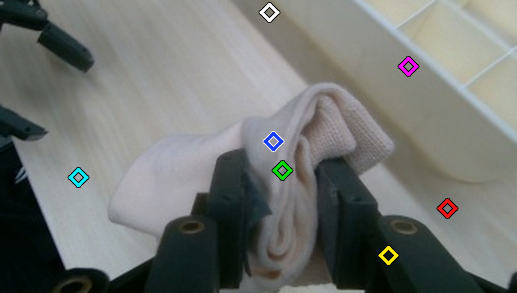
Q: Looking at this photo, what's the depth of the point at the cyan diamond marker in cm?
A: 24cm.
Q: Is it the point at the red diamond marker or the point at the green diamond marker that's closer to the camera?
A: The point at the green diamond marker.
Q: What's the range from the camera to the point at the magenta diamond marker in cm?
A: 18cm.
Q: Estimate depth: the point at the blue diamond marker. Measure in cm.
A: 9cm.
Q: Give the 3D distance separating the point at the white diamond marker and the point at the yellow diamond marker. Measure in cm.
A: 26cm.
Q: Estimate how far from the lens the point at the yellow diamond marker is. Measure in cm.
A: 6cm.
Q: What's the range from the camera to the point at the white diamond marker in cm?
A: 28cm.
